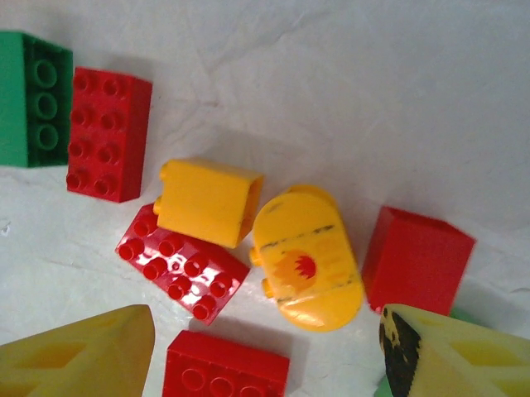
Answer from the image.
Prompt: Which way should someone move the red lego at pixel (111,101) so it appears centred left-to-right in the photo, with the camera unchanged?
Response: right

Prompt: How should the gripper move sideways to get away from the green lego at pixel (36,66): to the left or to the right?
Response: right

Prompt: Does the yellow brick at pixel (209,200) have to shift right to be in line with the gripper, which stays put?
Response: yes

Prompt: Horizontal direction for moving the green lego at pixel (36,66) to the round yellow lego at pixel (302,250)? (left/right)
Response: right

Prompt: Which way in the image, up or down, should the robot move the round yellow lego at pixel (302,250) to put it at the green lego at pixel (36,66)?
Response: up

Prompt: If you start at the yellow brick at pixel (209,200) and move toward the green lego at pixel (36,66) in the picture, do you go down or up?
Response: up

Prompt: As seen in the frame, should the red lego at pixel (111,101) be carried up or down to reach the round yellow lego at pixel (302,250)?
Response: down

